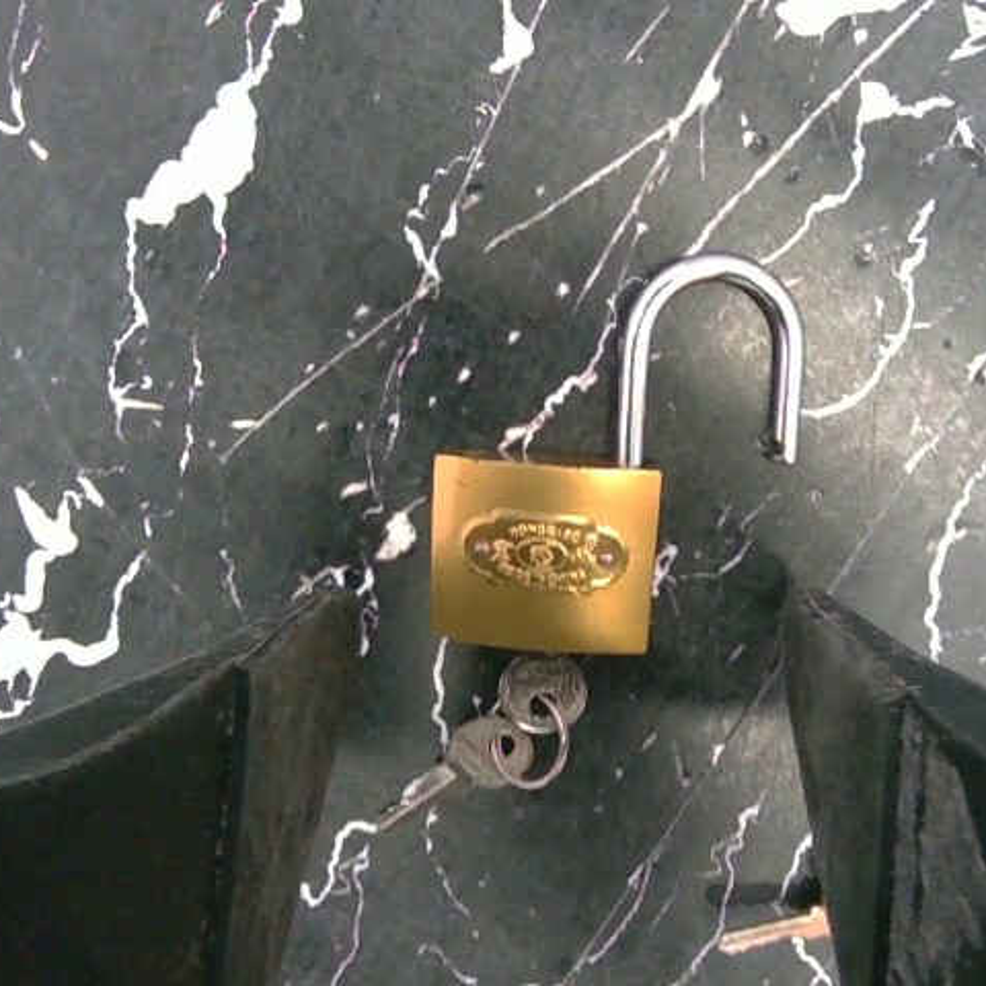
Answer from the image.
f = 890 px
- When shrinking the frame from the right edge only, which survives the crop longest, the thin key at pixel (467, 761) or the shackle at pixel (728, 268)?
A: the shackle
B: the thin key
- B: the thin key
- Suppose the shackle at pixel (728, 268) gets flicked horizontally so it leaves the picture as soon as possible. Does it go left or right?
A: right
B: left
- A: right
